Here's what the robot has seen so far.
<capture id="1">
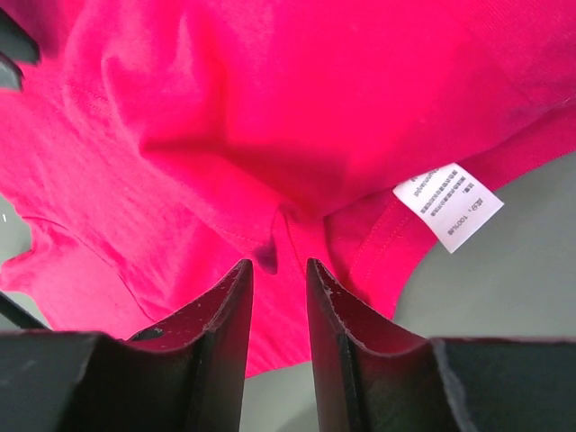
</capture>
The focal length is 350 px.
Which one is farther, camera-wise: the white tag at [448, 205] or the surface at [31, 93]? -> surface at [31, 93]
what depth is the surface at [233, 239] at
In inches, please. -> 5.7
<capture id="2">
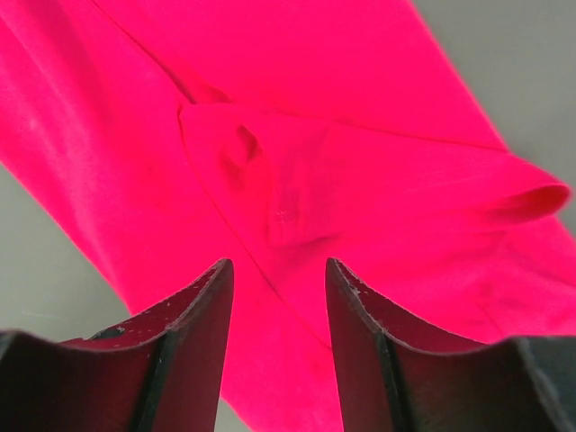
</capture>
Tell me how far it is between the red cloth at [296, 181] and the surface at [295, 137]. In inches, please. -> 0.9
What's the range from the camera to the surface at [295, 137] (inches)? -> 7.4
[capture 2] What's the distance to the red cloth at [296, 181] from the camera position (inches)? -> 7.6
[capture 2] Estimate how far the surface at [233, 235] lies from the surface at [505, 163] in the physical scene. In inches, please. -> 6.1
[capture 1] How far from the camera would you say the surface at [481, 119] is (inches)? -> 4.8
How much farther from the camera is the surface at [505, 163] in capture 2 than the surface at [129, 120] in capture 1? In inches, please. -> 1.1
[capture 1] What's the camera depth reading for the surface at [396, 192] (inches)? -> 5.8
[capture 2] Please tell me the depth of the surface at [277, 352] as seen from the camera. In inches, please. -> 8.2
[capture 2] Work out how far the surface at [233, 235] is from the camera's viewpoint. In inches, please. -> 7.7
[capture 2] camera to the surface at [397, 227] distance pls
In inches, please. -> 8.1
